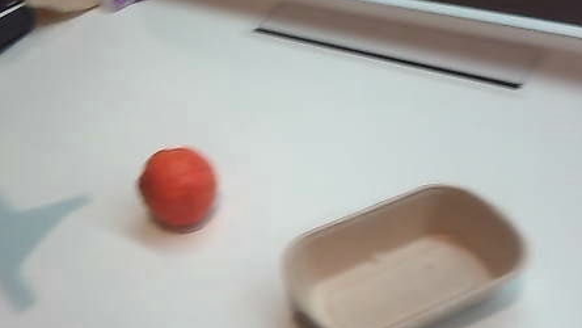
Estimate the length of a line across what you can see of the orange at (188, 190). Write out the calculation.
True size ≈ 7.4 cm
Edges: (139, 190), (218, 190)
Size in the image = 218 - 139 = 79 px
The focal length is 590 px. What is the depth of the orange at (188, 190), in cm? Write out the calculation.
Distance = focal length · true size / size in the image = 590 · 7.4 / 79 = 55.3 cm
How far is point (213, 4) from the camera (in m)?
0.944
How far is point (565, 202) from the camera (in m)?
0.551
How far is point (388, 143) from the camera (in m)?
0.643
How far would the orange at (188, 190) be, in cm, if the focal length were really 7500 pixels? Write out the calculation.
Distance = focal length · true size / size in the image = 7500 · 7.4 / 79 = 702.5 cm
